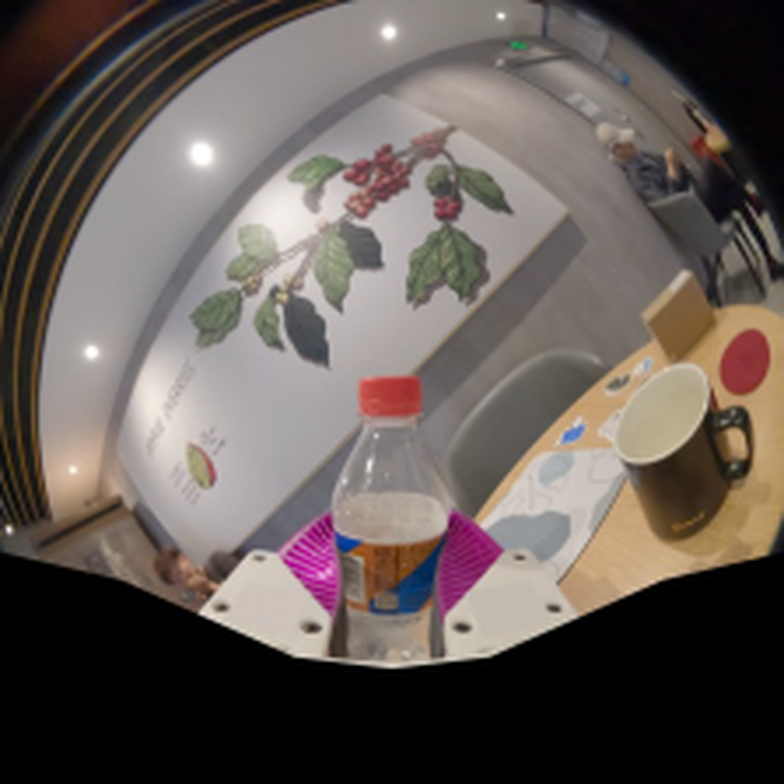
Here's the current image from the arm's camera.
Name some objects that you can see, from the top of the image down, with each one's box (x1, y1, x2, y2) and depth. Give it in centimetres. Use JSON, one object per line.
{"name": "coffee plant wall picture", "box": [189, 126, 514, 368], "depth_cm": 124.4}
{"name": "gray chair", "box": [444, 350, 609, 514], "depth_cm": 103.1}
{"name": "paper placemat", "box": [483, 448, 626, 581], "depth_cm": 30.3}

